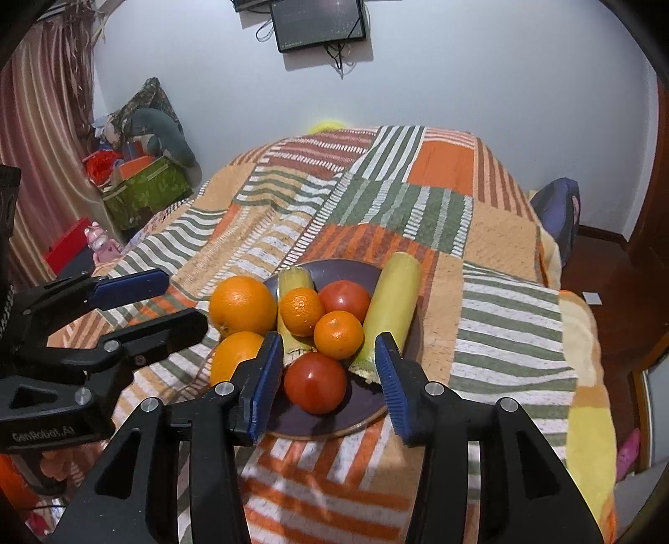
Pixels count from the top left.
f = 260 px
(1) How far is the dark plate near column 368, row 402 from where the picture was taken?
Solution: The dark plate near column 368, row 402 sits about 17.2 centimetres away.
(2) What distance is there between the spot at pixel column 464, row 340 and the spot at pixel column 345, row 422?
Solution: Around 12.5 centimetres.
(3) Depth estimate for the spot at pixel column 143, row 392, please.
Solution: Around 21.2 centimetres.
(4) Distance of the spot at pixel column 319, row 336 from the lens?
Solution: I'd estimate 17.6 centimetres.
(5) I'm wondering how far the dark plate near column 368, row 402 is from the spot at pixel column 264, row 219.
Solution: roughly 32.0 centimetres
